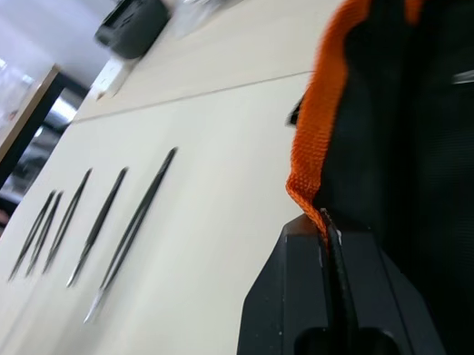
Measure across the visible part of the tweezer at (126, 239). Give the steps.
True size ~ 13.6 cm
Edge pixels: (87, 321), (171, 148)
Apparent size = sqrt((171 - 87)**2 + (321 - 148)**2) = 192 px
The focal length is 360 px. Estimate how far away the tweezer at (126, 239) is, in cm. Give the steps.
Distance = focal length * true size / apparent size = 360 * 13.6 / 192 = 25.5 cm
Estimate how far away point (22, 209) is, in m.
0.526
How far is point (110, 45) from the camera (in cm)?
47.5
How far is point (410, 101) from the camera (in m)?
0.135
